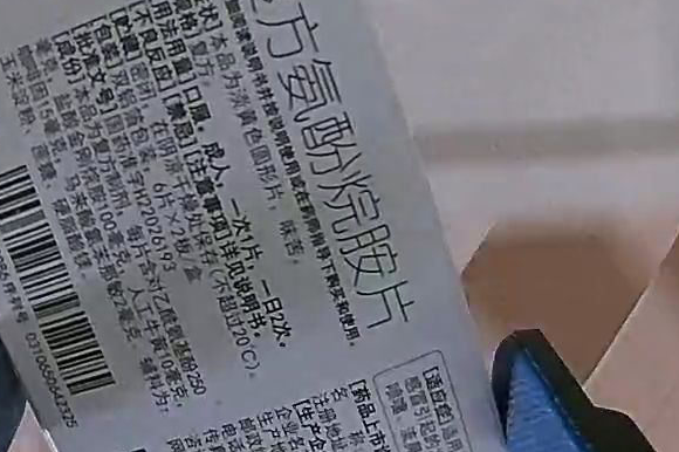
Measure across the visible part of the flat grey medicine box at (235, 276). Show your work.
True span ≈ 7.4 cm
Endpoints: (14, 361), (432, 202)
Span in pixels = √((432 − 14)² + (361 − 202)²) = 447 px
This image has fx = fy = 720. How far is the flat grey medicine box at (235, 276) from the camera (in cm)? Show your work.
Depth = focal length × true span / span in pixels = 720 × 7.4 / 447 = 11.9 cm
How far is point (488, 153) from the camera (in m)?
0.244
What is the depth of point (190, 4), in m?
0.112
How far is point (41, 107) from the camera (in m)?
0.113
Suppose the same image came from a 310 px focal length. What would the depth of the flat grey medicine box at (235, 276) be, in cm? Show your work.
Depth = focal length × true span / span in pixels = 310 × 7.4 / 447 = 5.1 cm
